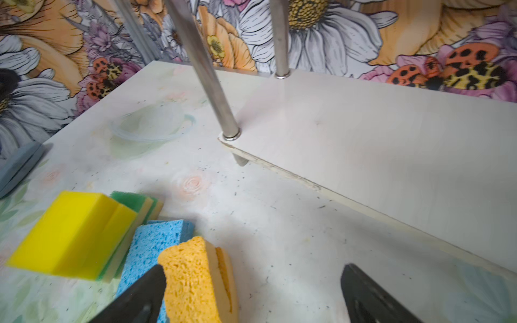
- Swiping the smooth bright yellow block at <122, 218> toward the gripper: right or left, from the camera's view?
- right
- From the camera's view, is it false that the blue sponge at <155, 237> is to the left of the gripper?
- no
